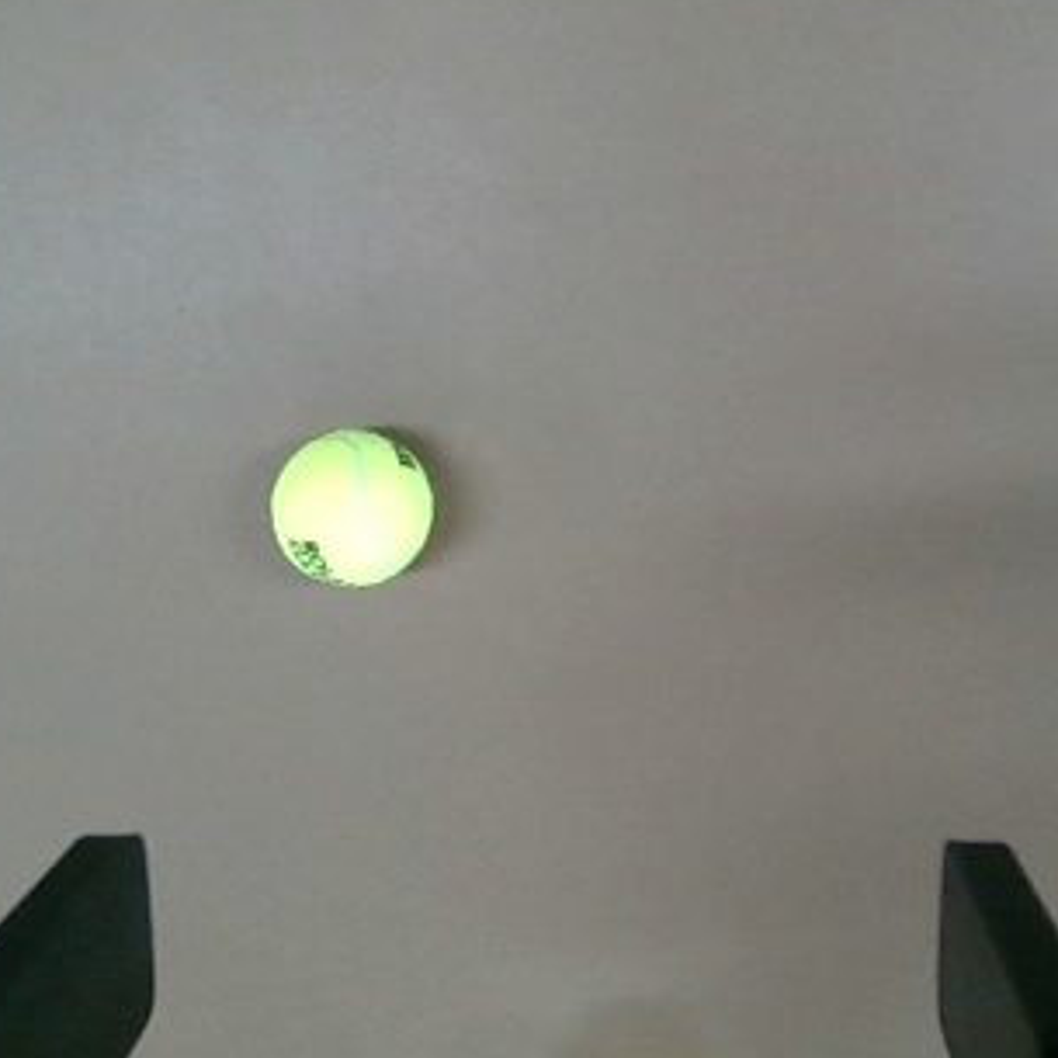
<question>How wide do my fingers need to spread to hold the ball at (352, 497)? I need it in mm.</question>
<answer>68</answer>
